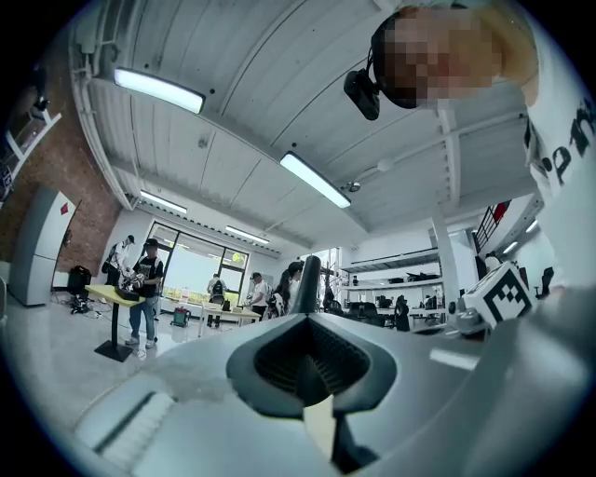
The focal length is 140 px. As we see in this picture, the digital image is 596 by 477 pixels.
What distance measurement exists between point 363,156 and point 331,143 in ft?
1.251

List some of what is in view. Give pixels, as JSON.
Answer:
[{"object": "lamp stem", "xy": [309, 280]}]

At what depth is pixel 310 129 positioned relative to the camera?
115.5 cm

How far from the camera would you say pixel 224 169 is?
5.489 feet

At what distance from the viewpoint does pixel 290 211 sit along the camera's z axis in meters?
2.501

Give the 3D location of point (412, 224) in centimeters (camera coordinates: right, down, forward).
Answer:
(185.3, -28.0, 197.3)

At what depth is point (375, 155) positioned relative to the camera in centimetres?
128.3

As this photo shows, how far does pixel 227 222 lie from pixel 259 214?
1021 millimetres

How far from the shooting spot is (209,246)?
3580mm

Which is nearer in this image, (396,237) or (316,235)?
(316,235)

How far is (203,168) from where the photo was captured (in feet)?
5.383

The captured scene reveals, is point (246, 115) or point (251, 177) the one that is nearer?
point (246, 115)

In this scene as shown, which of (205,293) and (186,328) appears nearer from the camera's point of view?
(186,328)

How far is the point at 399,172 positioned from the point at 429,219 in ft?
3.646

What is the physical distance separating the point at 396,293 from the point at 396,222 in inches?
161.93

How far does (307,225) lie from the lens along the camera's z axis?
289.8cm

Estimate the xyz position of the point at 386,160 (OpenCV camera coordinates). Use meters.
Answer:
(0.817, -0.767, 1.117)

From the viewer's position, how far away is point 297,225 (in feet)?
9.656
